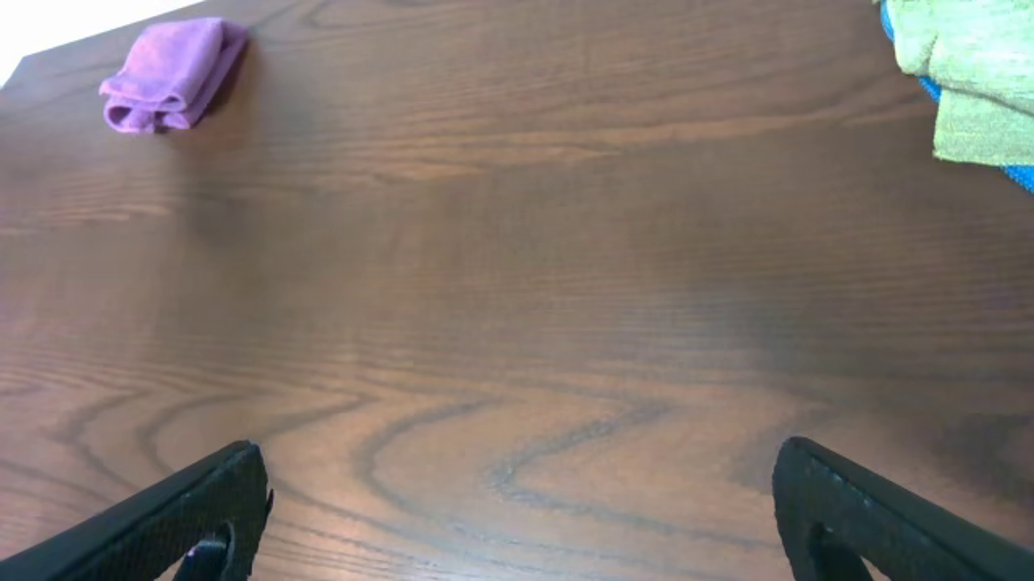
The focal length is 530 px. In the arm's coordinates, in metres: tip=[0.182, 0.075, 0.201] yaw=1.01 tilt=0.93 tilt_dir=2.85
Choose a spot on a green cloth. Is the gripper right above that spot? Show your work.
Green cloth: pixel (963, 39)
Spot straight below the gripper: (650, 522)
Error right in the picture: about 0.196 m
Error up in the picture: about 0.237 m
Picture right, in the arm's axes = (cos(yaw), sin(yaw)) = (cos(1.01), sin(1.01)) = (0.532, 0.847)
Picture up, in the arm's axes = (-sin(yaw), cos(yaw)) = (-0.847, 0.532)
Move = error right * picture right + error up * picture up = 0.196 * (0.532, 0.847) + 0.237 * (-0.847, 0.532) = (-0.096, 0.292) m
New position = tip + move = (0.182, 0.075) + (-0.096, 0.292) = (0.086, 0.367) m
Length of the move = sqrt((-0.096)^2 + 0.292^2) = 0.307 m
Lined up (within 0.02 m)? 0.307 >= 0.02, so no
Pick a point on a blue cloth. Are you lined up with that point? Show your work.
Blue cloth: pixel (1021, 171)
Spot straight below the gripper: (650, 522)
Error right in the picture: about 0.213 m
Error up in the picture: about 0.170 m
Picture right, in the arm's axes = (cos(yaw), sin(yaw)) = (cos(1.01), sin(1.01)) = (0.532, 0.847)
Picture up, in the arm's axes = (-sin(yaw), cos(yaw)) = (-0.847, 0.532)
Move = error right * picture right + error up * picture up = 0.213 * (0.532, 0.847) + 0.170 * (-0.847, 0.532) = (-0.031, 0.271) m
New position = tip + move = (0.182, 0.075) + (-0.031, 0.271) = (0.151, 0.346) m
Length of the move = sqrt((-0.031)^2 + 0.271^2) = 0.273 m
Lined up (within 0.02 m)? 0.273 >= 0.02, so no
